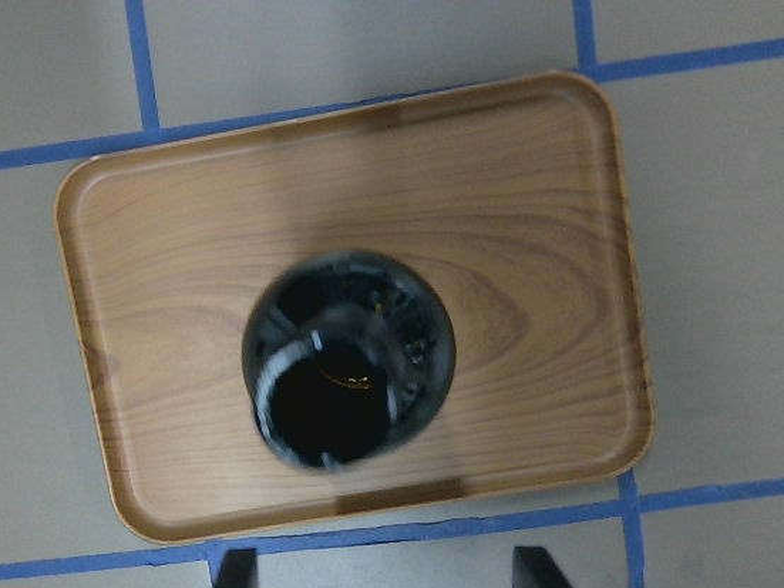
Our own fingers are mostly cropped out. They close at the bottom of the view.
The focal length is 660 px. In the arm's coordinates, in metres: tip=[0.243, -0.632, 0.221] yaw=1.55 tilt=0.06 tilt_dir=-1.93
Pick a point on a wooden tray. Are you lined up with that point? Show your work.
Wooden tray: pixel (485, 185)
Where the gripper would land: (374, 410)
Offset right in the image ≈ 0.062 m
Offset up in the image ≈ 0.126 m
Image right, in the arm's axes = (cos(yaw), sin(yaw)) = (cos(1.55), sin(1.55)) = (0.021, 1.000)
Image up, in the arm's axes = (-sin(yaw), cos(yaw)) = (-1.000, 0.021)
Move = offset right * image right + offset up * image up = 0.062 * (0.021, 1.000) + 0.126 * (-1.000, 0.021) = (-0.125, 0.065) m
New position = tip + move = (0.243, -0.632) + (-0.125, 0.065) = (0.118, -0.567) m
Length of the move = sqrt((-0.125)^2 + 0.065^2) = 0.141 m
Lined up (within 0.02 m)? 0.141 >= 0.02, so no
